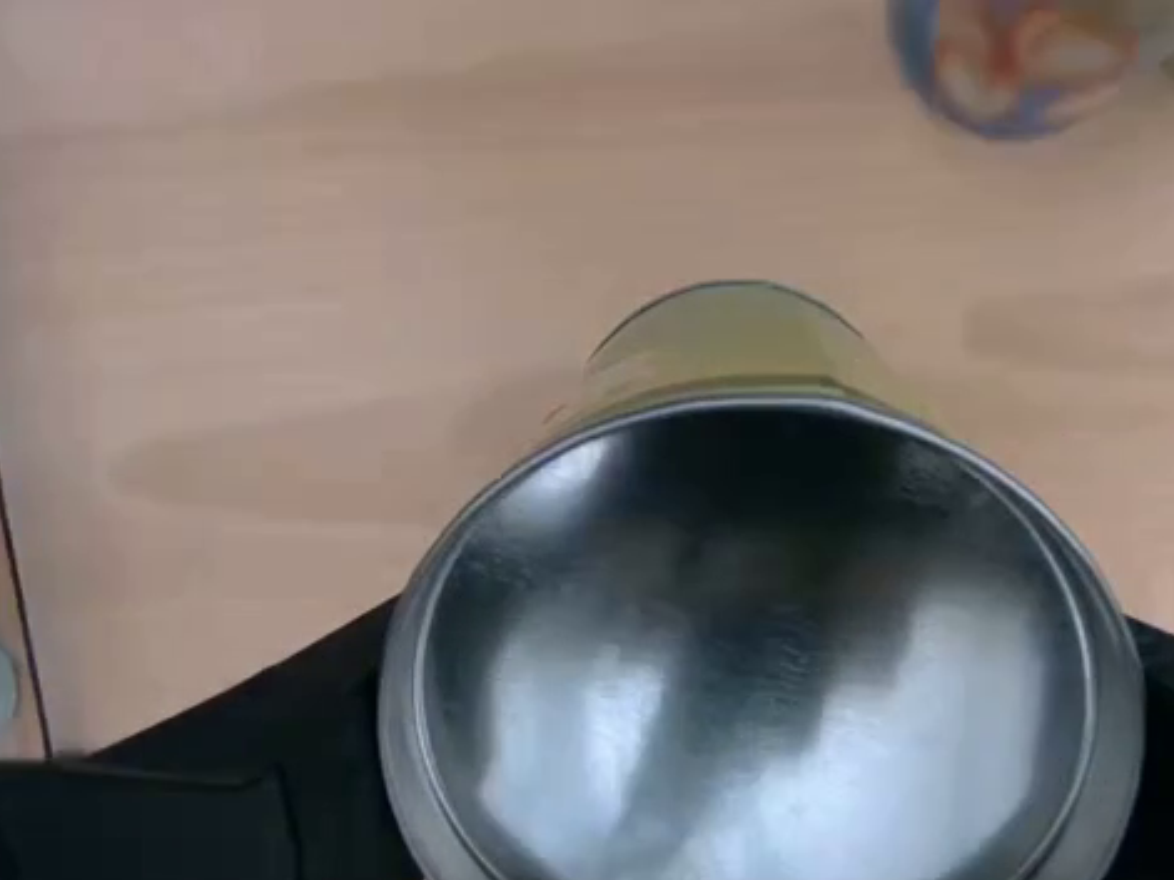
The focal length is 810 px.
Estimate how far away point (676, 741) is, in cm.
7.0
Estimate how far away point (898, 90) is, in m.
0.225
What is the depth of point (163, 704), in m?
0.214
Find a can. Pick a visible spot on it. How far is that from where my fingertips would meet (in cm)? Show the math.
Where the fingertips would meet: at (732, 592), depth ≈ 10.9 cm
Can: at (751, 584), depth ≈ 6.9 cm
Ahead = object depth - fingertip depth = 6.9 - 10.9 = -4.0 cm
Right of the fingertips ≈ -0.2 cm
Down from the fingertips ≈ -0.7 cm
Total distance = sqrt(ahead^2 + right^2 + down^2) = sqrt((-4.0)^2 + (-0.2)^2 + (-0.7)^2) = 4.1 cm
